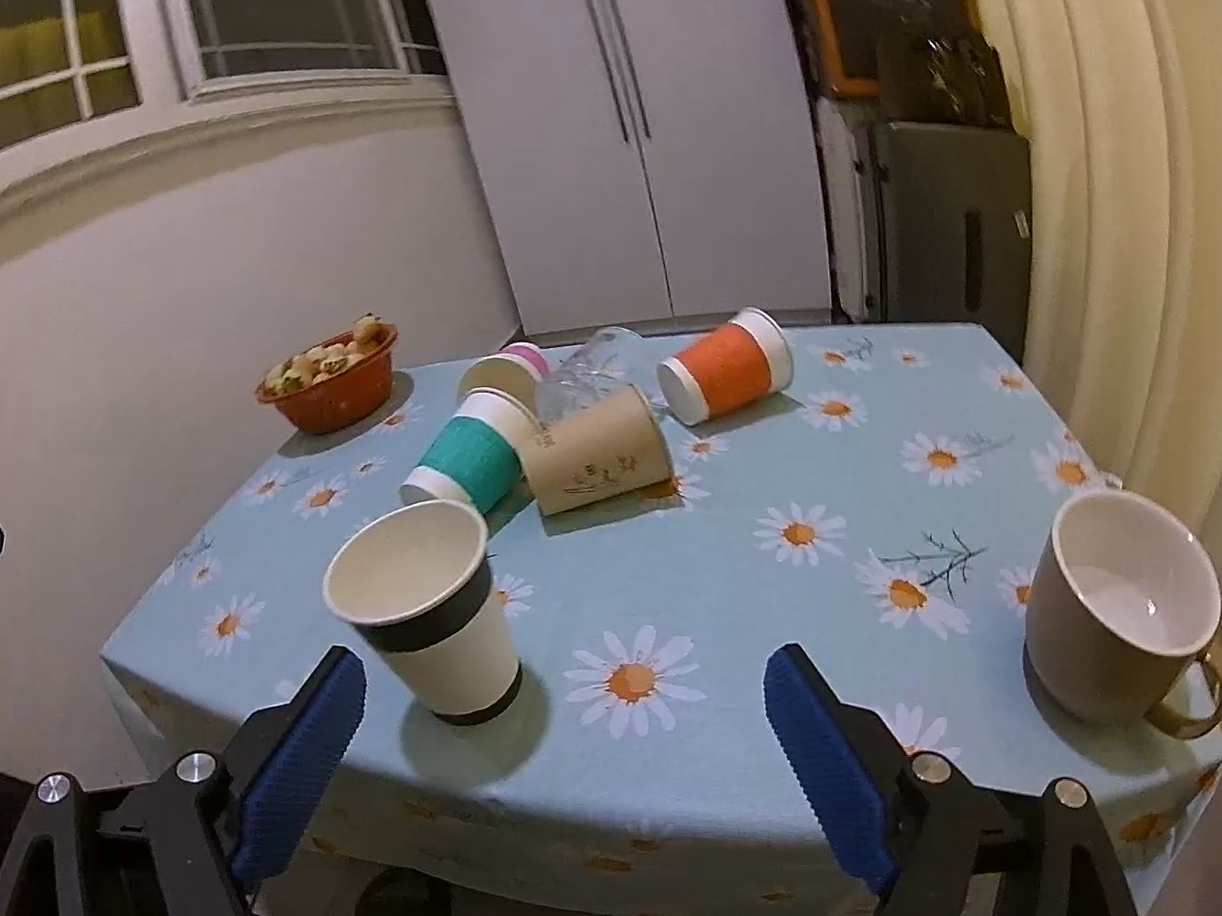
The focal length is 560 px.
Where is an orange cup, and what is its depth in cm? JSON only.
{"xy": [742, 363], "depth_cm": 39.5}
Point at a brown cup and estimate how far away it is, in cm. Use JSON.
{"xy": [610, 449], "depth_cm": 34.2}
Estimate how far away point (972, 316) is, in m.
0.92
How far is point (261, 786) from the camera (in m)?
0.07
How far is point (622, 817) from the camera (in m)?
0.20
